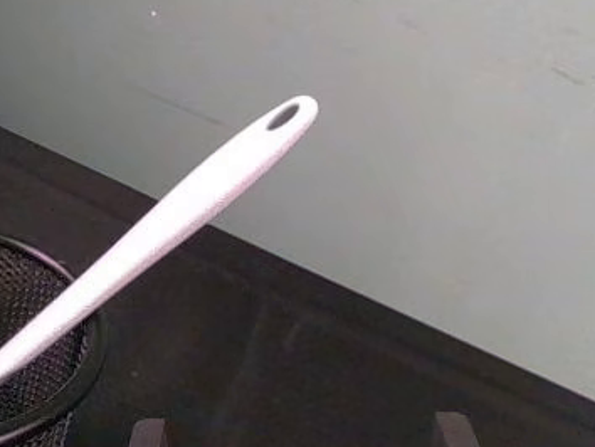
1. How far away does the spoon located at x=157, y=244 sit from the point where this was shot (m)?
0.181 meters
2. Is point x=573, y=187 in excess of 0.3 meters from the lens? Yes or no?
yes
3. How far back from the lens is point x=358, y=419 (m)?
0.350 meters
4. Estimate the distance between the camera and point x=348, y=123. Give it in m.
0.716 meters
5. How far back from the lens is point x=572, y=284 (m)?
0.730 meters
6. Tell me the distance from the viewpoint to point x=320, y=152. Give it in m.
0.737 meters
7. Along the viewing direction, how far away is point x=173, y=262 (m)?
0.395 meters
8. How much is the distance from point x=567, y=296 to point x=573, y=187 (m)?
0.126 meters
